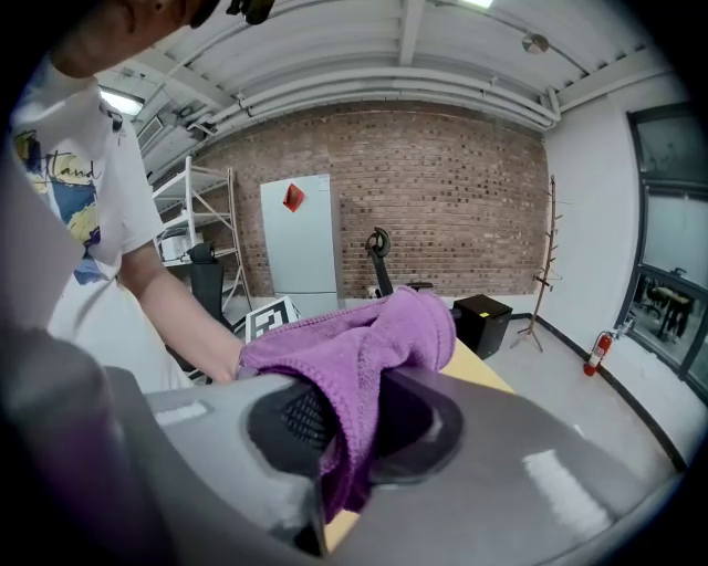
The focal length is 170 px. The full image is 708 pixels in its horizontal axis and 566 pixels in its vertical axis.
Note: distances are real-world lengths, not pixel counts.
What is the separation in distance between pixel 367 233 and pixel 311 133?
3.940 ft

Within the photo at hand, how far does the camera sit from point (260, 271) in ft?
6.061

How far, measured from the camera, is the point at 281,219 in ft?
3.437

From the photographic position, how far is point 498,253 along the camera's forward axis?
1.548m

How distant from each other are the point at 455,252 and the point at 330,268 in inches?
51.60

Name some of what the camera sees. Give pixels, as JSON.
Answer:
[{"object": "cloth", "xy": [355, 343]}]

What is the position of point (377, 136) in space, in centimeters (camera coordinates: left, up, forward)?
(-18.8, 139.3, 131.7)

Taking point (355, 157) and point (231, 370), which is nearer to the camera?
point (231, 370)

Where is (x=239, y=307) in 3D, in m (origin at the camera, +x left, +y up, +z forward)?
(1.578, -0.357, 1.951)

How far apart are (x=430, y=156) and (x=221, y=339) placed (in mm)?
1954

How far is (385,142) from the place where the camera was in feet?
4.368

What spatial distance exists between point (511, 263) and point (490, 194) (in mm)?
836

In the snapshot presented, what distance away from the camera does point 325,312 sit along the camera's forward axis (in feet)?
4.143

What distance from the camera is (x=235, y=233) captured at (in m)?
1.613

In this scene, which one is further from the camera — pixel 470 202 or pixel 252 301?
pixel 252 301

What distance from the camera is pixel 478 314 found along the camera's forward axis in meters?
1.132

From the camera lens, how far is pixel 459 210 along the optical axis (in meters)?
1.479

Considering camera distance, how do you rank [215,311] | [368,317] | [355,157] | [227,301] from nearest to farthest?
1. [368,317]
2. [215,311]
3. [355,157]
4. [227,301]
